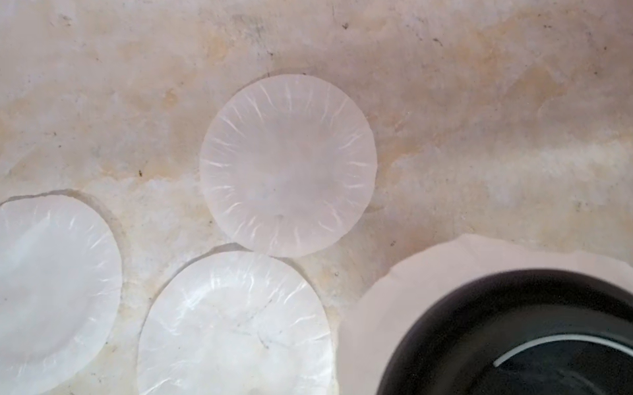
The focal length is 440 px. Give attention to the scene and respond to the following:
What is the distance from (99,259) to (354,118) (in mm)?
187

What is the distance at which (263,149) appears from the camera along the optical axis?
0.305 metres

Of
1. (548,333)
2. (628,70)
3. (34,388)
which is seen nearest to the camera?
(548,333)

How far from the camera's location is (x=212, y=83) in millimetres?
322

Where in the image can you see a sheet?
[384, 297]

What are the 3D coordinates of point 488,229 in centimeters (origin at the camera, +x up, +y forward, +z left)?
(-2.0, 29.0, -11.5)

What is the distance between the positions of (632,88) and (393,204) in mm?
187

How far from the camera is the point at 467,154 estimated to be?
0.301 meters

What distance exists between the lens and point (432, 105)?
0.309m

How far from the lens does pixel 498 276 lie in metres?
0.109

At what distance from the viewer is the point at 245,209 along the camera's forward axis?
0.977ft

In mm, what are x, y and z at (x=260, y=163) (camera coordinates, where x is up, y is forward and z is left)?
(22, 303, 37)

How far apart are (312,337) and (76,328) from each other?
14.9 cm

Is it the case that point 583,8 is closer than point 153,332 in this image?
No

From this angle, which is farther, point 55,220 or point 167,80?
point 167,80

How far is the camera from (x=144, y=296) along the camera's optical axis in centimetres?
29.5

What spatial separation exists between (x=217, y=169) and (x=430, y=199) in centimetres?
14.4

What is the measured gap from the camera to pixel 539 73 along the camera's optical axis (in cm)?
30.9
